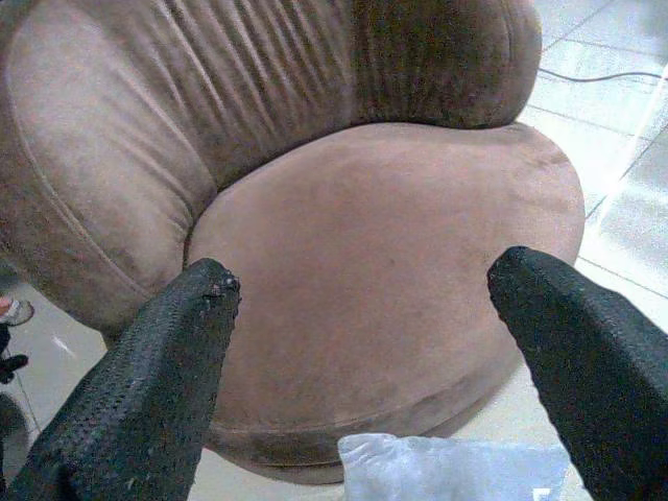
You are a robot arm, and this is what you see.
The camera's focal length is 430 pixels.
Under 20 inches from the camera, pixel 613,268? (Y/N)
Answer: N
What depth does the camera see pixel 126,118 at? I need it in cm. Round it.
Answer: 60 centimetres
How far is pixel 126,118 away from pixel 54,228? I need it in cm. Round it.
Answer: 21 centimetres
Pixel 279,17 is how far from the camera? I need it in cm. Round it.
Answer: 72 centimetres
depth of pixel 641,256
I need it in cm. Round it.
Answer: 103 centimetres
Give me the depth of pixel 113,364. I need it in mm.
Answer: 64 millimetres
